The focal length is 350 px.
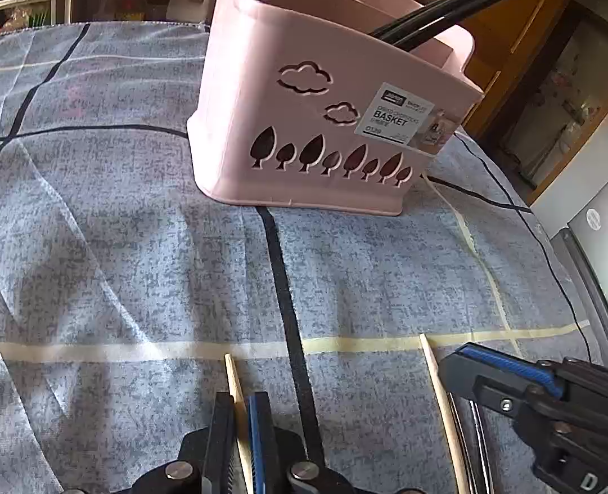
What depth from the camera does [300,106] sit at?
0.513 feet

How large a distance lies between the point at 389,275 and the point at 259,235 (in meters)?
0.077

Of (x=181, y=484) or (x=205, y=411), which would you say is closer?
(x=181, y=484)

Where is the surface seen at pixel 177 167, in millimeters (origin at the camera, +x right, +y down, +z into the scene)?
(-71, -48, 188)

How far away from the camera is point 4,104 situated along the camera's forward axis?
0.176m

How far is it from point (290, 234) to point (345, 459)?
0.113m

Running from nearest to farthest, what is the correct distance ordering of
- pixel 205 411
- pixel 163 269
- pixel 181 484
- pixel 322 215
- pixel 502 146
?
pixel 181 484
pixel 205 411
pixel 163 269
pixel 322 215
pixel 502 146

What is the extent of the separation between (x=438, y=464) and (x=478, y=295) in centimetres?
12.5

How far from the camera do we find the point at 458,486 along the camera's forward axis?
0.128 metres

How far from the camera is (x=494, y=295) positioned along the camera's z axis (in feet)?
0.750

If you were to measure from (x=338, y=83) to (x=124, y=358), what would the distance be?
150mm

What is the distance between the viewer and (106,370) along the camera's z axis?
0.341 feet

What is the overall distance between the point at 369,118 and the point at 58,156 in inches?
6.83

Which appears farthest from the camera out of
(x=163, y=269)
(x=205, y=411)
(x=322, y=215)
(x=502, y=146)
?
(x=502, y=146)

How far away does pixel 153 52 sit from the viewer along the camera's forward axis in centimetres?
29.2

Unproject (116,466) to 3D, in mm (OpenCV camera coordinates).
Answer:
(-61, 71, 85)

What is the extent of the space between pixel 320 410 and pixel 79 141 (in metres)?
0.201

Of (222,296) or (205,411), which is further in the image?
(222,296)

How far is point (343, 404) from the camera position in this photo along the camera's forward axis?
133 millimetres

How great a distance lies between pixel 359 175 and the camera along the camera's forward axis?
206 millimetres

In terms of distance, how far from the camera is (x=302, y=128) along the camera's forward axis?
0.167 meters

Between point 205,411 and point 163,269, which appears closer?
point 205,411

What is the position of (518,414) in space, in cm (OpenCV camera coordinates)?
(8.9, 5.9, 10.6)
